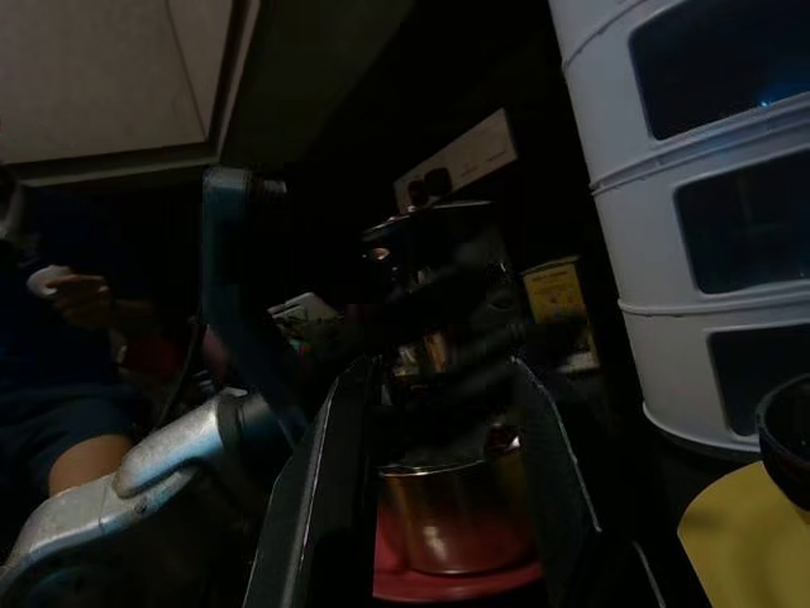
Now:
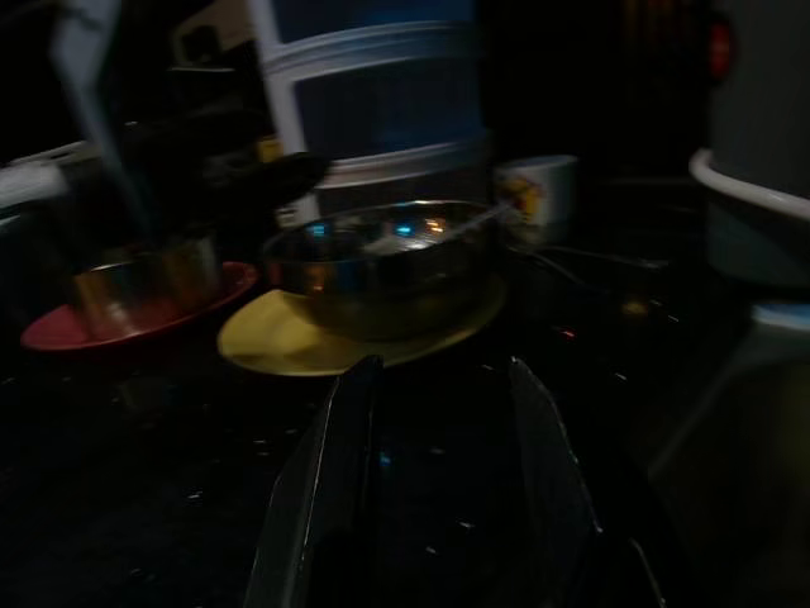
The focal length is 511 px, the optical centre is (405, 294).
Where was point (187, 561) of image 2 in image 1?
out of view
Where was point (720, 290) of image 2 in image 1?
out of view
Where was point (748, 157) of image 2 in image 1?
out of view
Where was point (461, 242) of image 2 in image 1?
out of view
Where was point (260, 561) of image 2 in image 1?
on the gripper
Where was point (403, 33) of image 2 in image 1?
out of view
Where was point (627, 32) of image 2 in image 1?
out of view
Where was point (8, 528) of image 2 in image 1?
out of view
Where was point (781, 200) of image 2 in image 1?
out of view
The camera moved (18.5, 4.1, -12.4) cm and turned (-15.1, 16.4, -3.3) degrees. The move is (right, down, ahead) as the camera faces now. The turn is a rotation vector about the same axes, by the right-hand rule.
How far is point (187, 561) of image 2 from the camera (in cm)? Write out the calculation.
In image 1: out of view, so can't triangulate
Estimated depth ≈ 19.5 cm
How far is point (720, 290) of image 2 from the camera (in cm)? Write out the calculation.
In image 1: out of view, so can't triangulate
Estimated depth ≈ 34.2 cm
